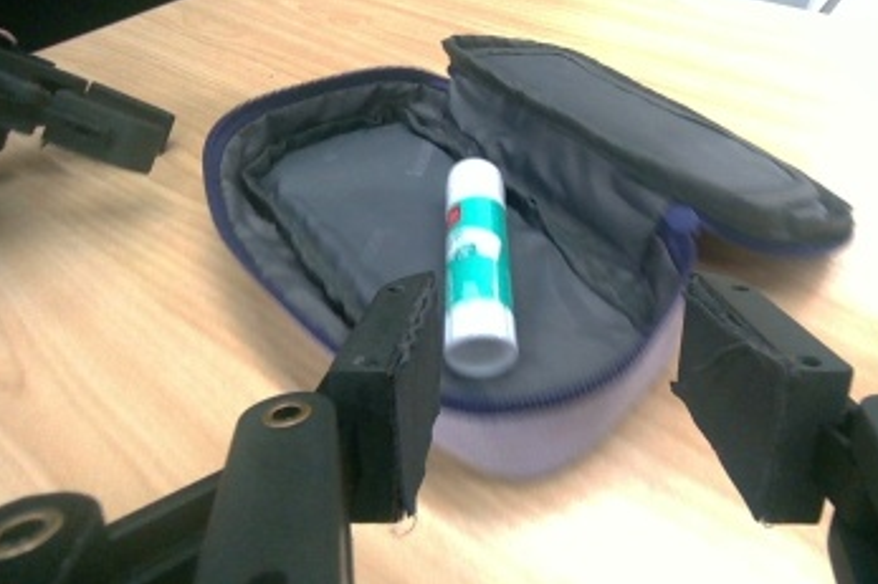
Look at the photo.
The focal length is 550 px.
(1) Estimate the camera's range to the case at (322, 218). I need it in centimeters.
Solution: 25.3cm
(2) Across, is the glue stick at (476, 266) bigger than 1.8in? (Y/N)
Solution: N
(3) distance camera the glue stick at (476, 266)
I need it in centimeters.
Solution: 20.2cm
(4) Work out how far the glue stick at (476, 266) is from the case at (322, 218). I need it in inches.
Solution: 3.7in
